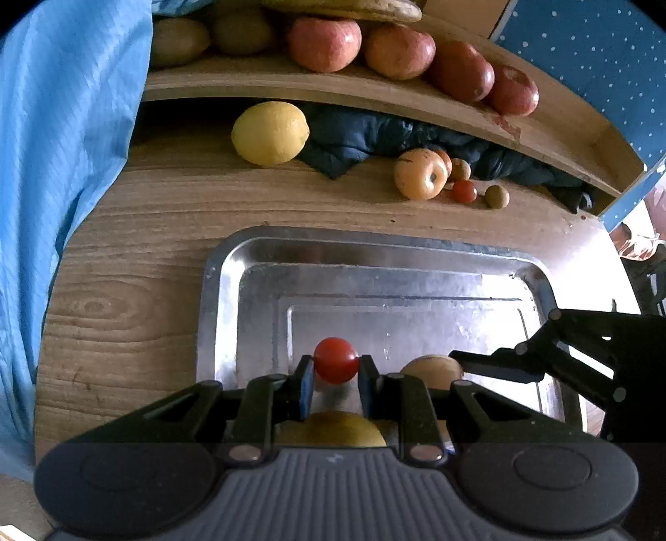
Input: Looking at this photo, what's the depth of point (196,232)? Give it in centimetres.
Output: Close to 20.5 cm.
Input: Between point (410,420) and point (141,299), which is at greater depth?
Output: Point (141,299) is further away.
Input: I want to know how far point (106,96) is from point (410,420). Give it in centimetres.
Output: Approximately 26.2 cm.
Input: Are the camera and point (110,101) separated by more than 7 cm? Write 1 for yes and 0 for no.
Output: 1
Input: need distance point (147,226) to point (196,232)
Give it in centimetres.
Output: Straight line: 4.2 cm.
Input: Point (147,226) or point (292,160): which one is nearer the camera?
Output: point (147,226)
